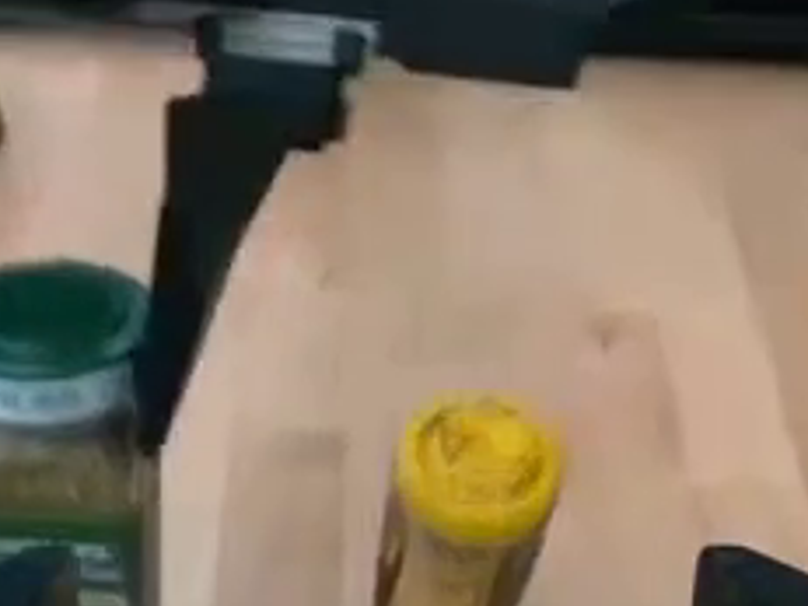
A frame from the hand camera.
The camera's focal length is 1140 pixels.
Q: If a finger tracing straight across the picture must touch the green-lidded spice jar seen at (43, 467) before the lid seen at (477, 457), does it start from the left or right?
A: Left.
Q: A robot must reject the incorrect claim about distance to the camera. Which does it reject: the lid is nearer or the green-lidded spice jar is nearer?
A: The lid is nearer.
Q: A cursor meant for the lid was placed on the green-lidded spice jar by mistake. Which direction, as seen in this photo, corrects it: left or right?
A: Right.
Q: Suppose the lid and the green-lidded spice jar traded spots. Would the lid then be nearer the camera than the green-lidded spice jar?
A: Yes.
